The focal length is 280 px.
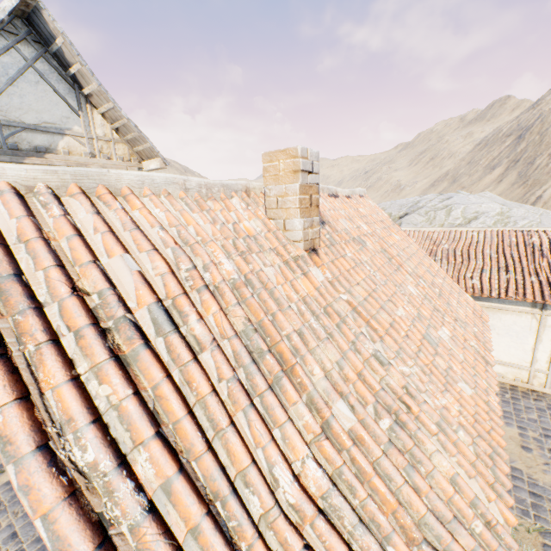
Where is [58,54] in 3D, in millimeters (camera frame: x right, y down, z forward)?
(-4830, -4906, 6121)

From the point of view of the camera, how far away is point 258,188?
12.3ft

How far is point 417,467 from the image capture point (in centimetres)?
223

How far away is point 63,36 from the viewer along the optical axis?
224 inches

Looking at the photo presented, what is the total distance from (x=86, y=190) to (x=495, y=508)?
428 centimetres

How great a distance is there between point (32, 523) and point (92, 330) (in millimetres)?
7044

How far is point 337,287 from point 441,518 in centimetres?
213

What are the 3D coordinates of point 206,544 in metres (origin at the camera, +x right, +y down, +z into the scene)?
(-0.30, 1.16, 1.19)

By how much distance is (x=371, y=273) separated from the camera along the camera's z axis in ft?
13.9

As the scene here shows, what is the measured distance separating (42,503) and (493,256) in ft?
37.5

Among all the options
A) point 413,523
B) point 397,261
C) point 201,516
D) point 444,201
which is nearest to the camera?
point 201,516

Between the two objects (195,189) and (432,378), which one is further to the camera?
(432,378)

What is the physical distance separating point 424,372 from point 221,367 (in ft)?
8.44

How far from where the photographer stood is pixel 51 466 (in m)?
1.07

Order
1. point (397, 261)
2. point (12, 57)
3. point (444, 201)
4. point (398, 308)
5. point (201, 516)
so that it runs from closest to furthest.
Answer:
point (201, 516)
point (398, 308)
point (397, 261)
point (12, 57)
point (444, 201)

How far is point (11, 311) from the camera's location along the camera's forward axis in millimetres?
1343

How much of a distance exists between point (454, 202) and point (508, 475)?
820 inches

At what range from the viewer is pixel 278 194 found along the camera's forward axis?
132 inches

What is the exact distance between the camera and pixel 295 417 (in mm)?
1870

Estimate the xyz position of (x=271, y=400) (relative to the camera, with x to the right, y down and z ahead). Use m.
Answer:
(-0.03, 0.81, 1.79)

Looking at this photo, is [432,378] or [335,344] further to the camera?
[432,378]

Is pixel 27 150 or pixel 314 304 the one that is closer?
pixel 314 304

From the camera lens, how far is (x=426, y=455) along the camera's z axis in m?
2.39
